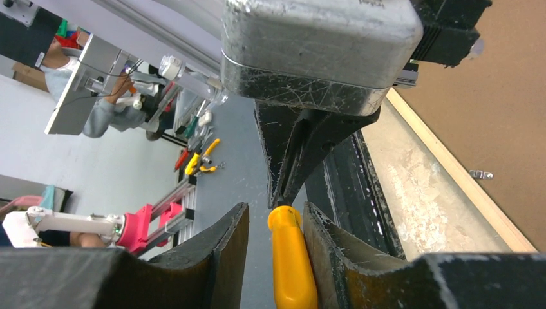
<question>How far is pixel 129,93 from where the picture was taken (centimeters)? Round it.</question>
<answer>167 centimeters</answer>
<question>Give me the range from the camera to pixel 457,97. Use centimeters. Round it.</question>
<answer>34 centimeters</answer>
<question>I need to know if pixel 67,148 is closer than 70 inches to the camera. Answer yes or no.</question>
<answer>no</answer>
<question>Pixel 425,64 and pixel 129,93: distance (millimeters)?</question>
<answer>1710 millimeters</answer>
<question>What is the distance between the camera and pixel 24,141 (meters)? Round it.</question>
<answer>2.19 meters</answer>
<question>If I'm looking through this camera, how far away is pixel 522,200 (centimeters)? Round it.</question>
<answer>26 centimeters</answer>
